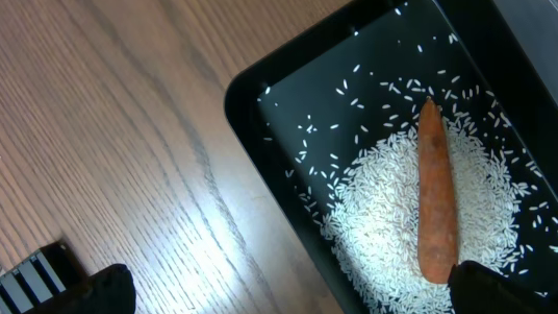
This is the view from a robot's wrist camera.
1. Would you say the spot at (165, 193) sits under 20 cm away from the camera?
No.
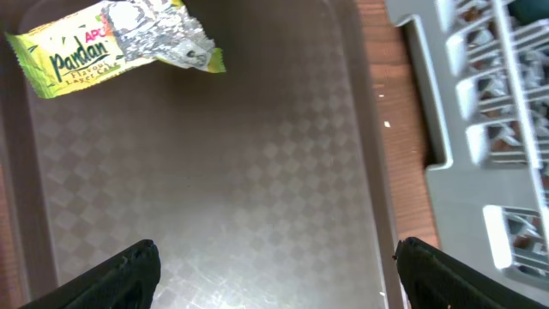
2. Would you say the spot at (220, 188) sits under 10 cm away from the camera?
No.
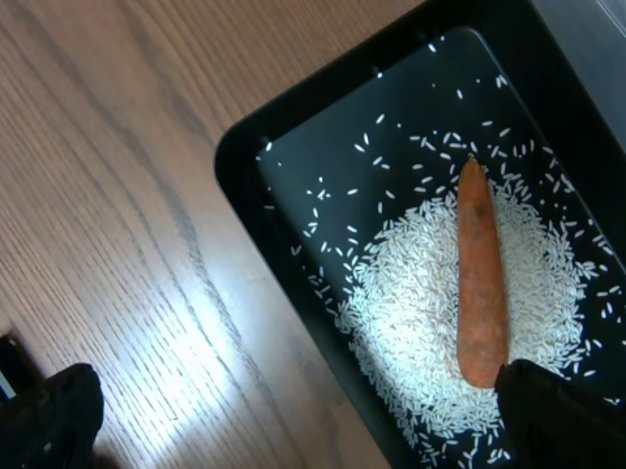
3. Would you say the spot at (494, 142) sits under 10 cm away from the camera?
No.
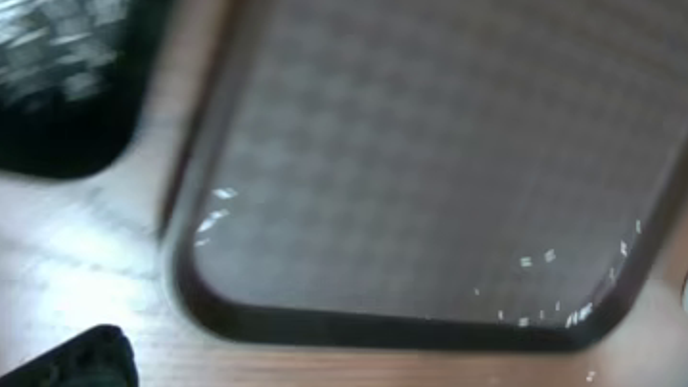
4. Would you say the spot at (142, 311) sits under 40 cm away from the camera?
Yes.
